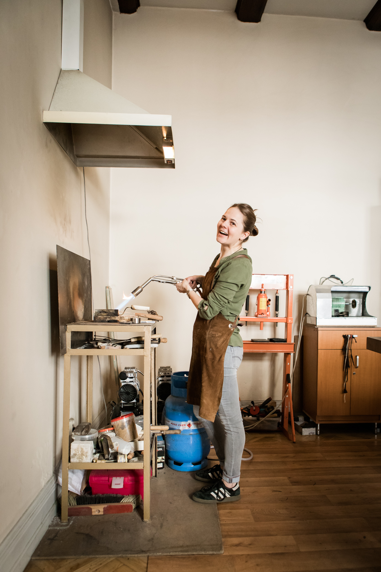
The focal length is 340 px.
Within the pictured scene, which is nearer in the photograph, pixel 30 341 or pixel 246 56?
pixel 30 341

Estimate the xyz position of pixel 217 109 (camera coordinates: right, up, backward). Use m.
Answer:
(0.27, 1.77, -3.37)

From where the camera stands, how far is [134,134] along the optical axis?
6.86 ft

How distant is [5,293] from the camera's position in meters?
1.29

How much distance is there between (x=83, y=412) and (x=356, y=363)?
2.27 m

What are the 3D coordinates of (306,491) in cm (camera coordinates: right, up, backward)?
(68, -120, -197)

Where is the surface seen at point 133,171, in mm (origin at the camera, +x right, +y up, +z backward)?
(-562, 1133, -3328)

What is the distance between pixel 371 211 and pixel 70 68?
3.01 m

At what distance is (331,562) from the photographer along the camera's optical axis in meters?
1.43

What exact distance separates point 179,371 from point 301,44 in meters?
3.50

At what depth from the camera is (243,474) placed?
7.13 ft

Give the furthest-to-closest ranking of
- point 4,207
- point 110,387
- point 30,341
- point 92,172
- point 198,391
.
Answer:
point 110,387 → point 92,172 → point 198,391 → point 30,341 → point 4,207

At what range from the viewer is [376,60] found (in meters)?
3.52

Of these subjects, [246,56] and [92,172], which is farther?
[246,56]

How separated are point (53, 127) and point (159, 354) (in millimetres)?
2198

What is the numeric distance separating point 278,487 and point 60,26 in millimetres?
2979

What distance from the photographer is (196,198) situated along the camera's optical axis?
334cm

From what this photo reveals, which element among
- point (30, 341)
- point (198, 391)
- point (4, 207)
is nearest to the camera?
point (4, 207)

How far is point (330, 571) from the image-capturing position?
1.38m

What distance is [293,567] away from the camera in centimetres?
140

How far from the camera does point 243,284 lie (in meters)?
1.75

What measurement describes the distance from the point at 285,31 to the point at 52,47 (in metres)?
2.75

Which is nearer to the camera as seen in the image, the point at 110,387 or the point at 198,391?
the point at 198,391
